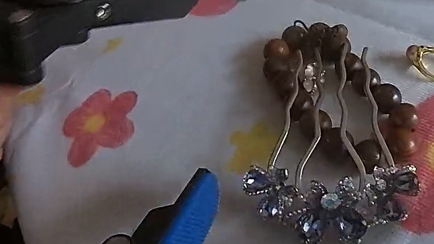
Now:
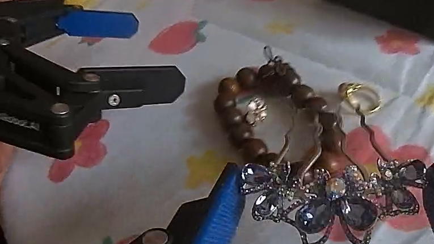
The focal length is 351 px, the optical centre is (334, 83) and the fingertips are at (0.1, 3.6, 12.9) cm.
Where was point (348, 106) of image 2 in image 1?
[419, 72]
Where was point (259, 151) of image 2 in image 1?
[322, 125]
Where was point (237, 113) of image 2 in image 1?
[291, 79]
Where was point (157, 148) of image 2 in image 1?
[195, 124]
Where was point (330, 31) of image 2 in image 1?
out of view
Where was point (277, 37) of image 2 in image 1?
out of view
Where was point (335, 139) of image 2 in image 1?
[405, 112]
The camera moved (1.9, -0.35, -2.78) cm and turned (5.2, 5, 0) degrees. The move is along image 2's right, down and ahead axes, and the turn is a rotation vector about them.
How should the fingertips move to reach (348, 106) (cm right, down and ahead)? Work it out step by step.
Match in image 1: (419, 72)
Lens distortion: small
Without the rotation = (419, 72) rotated by (-5.2, -5, 0) degrees = (387, 104)
Parallax in x = 387 - 348 = 39 px
Pixels from centre = 387 - 334 = 53 px
Depth = (focal length * move right - pixels from centre * move ahead) / parallax = (351 * 1.9 - 53 * (-2.78)) / 39 = (666.9 - (-147.34)) / 39 = 814.24 / 39 = 20.9 cm
Right of the camera = (x - centre x) * depth / focal length = (348 - 334) * 20.9 / 351 = 0.8 cm
Down from the camera = (y - centre y) * depth / focal length = (106 - 83) * 20.9 / 351 = 1.4 cm
From the fingertips = (right, down, depth) - fingertips = (0.8, 1.4, 20.9) - (0.1, 3.6, 12.9) = (0.7, -2.2, 8.0) cm
Would the fingertips close on that exact spot? no
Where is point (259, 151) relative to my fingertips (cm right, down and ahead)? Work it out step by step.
Match in image 1: (322, 125)
Lens distortion: small
Without the rotation = (322, 125) rotated by (-5.2, -5, 0) degrees = (291, 158)
Parallax in x = 291 - 259 = 32 px
Pixels from centre = 291 - 334 = -43 px
Depth = (focal length * move right - pixels from centre * move ahead) / parallax = (351 * 1.9 - (-43) * (-2.78)) / 32 = (666.9 - 119.54) / 32 = 547.36 / 32 = 17.1 cm
Right of the camera: about -3.8 cm
Down from the camera: about 3.5 cm
From the fingertips = (right, down, depth) - fingertips = (-3.8, 3.5, 17.1) - (0.1, 3.6, 12.9) = (-3.9, -0.1, 4.2) cm
Would the fingertips close on that exact spot? no
